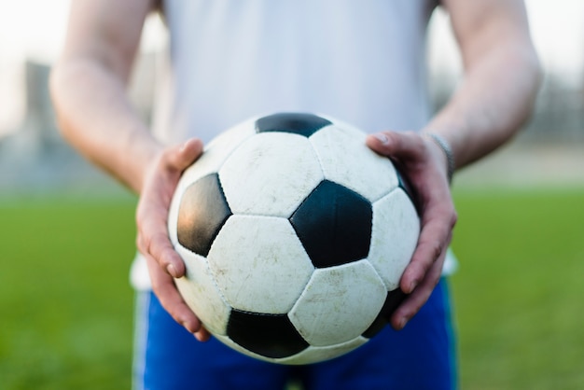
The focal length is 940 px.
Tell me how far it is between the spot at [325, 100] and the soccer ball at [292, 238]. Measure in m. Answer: From the spot at [325, 100] to the soccer ball at [292, 238] it is 0.242 m.
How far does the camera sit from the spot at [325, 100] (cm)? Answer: The spot at [325, 100] has a depth from the camera of 100.6 cm.
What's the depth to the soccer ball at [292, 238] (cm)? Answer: The soccer ball at [292, 238] has a depth from the camera of 81.1 cm.
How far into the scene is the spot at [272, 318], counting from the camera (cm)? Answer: The camera is separated from the spot at [272, 318] by 82.9 cm.
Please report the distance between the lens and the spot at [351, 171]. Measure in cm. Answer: The distance from the camera to the spot at [351, 171] is 84.3 cm.
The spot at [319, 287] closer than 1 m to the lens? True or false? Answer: True.
